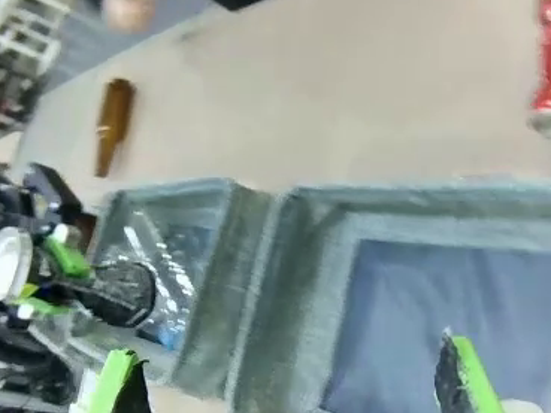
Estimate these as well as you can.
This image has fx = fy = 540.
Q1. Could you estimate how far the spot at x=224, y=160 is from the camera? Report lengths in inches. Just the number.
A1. 27.8

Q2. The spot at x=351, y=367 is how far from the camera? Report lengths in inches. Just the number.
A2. 18.1

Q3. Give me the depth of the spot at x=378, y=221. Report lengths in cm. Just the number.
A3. 47.7

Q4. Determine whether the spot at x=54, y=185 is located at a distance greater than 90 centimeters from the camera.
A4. no

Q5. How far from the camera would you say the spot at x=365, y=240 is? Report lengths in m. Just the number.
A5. 0.484

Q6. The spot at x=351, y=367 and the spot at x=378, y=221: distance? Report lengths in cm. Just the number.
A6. 13.2

